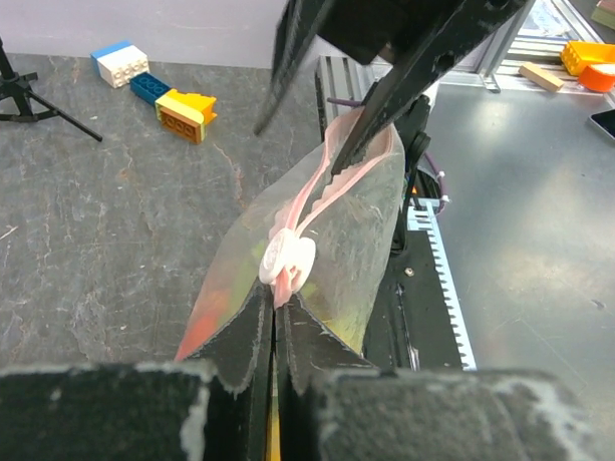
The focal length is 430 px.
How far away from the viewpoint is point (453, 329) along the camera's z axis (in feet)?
1.560

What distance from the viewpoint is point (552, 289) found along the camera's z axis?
526 mm

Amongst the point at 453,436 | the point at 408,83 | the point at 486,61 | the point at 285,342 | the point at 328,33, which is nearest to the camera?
the point at 453,436

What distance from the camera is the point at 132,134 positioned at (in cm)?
58.7

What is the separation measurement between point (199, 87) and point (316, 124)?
0.194m

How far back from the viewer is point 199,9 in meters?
0.669

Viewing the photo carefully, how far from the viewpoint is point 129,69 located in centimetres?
63.8

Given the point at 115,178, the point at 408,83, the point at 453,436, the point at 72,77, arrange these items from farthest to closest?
1. the point at 72,77
2. the point at 115,178
3. the point at 408,83
4. the point at 453,436

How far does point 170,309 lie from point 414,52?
34.6 cm

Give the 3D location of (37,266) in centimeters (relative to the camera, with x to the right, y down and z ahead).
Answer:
(-29.2, 3.9, 44.9)

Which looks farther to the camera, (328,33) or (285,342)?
(328,33)

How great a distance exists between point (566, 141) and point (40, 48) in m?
0.867

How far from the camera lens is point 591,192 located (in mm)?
637

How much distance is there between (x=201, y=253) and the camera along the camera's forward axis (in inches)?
19.28

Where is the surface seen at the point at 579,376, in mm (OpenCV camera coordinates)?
(280, 151, 463)

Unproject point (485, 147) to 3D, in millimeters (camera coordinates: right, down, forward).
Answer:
(265, -124, 667)

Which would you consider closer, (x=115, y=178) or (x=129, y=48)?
(x=115, y=178)

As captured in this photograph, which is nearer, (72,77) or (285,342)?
(285,342)

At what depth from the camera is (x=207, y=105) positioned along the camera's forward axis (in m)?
0.592

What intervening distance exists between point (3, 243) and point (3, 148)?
157mm

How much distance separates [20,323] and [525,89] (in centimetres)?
83.0

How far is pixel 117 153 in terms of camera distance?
56.1cm

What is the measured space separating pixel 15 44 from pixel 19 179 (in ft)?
1.062
